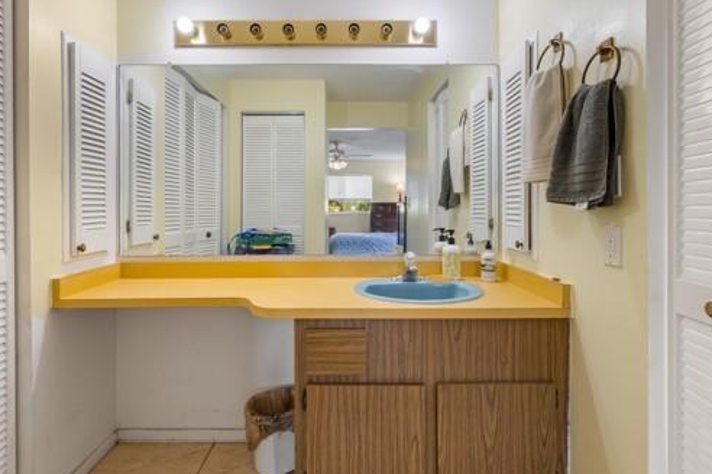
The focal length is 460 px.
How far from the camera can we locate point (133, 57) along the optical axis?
2.23 meters

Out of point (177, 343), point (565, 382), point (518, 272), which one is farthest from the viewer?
point (177, 343)

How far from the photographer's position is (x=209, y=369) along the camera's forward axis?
2356 millimetres

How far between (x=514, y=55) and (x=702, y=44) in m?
1.03

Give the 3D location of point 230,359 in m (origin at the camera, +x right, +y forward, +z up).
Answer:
(-0.63, 2.35, -0.61)

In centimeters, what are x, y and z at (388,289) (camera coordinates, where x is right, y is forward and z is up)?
(15, 206, -23)

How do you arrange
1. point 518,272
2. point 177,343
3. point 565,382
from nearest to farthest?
point 565,382, point 518,272, point 177,343

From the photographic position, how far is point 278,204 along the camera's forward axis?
2.31 meters

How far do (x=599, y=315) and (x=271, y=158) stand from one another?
1603mm

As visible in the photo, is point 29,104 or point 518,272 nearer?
point 29,104

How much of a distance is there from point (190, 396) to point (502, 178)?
188 centimetres

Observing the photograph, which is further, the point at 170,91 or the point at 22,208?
the point at 170,91

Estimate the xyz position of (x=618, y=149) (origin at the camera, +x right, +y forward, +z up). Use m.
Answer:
(0.72, 1.24, 0.24)

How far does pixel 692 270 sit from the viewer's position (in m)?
1.06

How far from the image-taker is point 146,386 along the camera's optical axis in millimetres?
2356

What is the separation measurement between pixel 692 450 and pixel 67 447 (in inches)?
84.8

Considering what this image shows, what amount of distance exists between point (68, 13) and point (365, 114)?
4.25 ft

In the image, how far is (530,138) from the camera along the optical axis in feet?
5.28

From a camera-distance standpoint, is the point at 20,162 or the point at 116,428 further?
the point at 116,428

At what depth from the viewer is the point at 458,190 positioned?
2.23m

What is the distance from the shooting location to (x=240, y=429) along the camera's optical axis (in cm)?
236

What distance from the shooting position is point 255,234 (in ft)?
7.59

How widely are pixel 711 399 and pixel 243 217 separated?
1.93 metres
